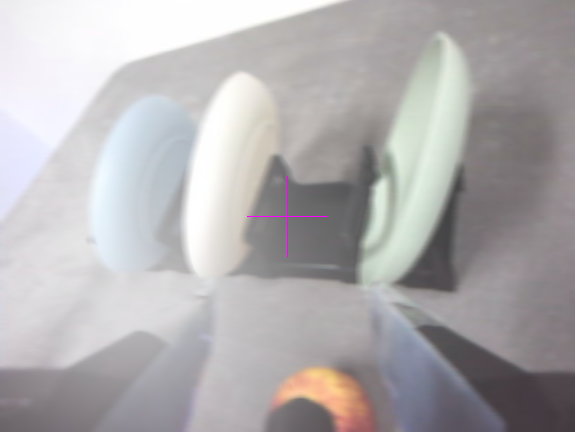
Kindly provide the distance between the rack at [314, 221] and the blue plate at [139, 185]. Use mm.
The distance is about 185 mm.
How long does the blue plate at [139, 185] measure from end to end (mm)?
183 mm or so.
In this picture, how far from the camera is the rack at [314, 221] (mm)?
Looks like 450 mm.
